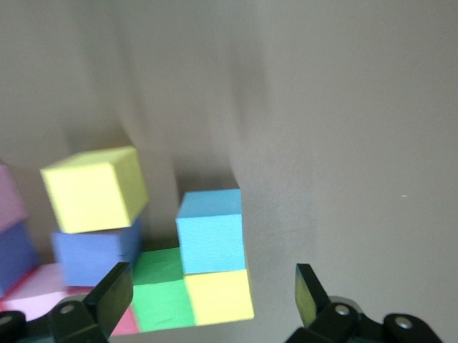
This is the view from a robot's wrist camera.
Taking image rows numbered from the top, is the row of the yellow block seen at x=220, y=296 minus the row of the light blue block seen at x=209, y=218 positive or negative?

Positive

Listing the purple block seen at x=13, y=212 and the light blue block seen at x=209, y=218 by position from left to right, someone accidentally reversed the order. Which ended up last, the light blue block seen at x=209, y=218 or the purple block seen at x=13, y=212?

The purple block

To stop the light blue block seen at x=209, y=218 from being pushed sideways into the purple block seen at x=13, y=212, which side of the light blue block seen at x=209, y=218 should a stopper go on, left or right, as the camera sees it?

Left

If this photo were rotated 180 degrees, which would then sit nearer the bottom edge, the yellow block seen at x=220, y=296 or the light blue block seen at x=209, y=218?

The light blue block

